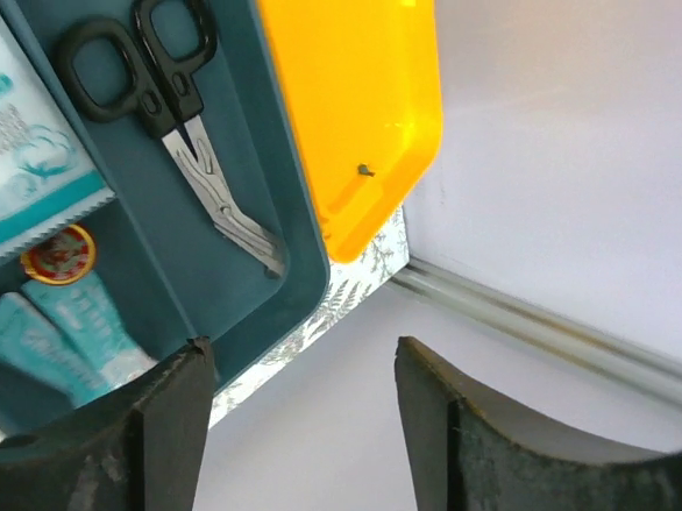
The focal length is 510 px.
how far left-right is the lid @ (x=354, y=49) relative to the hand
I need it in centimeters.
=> right by 2.9 cm
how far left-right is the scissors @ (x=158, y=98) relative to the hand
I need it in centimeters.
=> left by 5.5 cm
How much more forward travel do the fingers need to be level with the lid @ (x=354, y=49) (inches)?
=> approx. 8.4 in
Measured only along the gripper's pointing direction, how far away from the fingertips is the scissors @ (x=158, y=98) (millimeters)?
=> approx. 94 mm
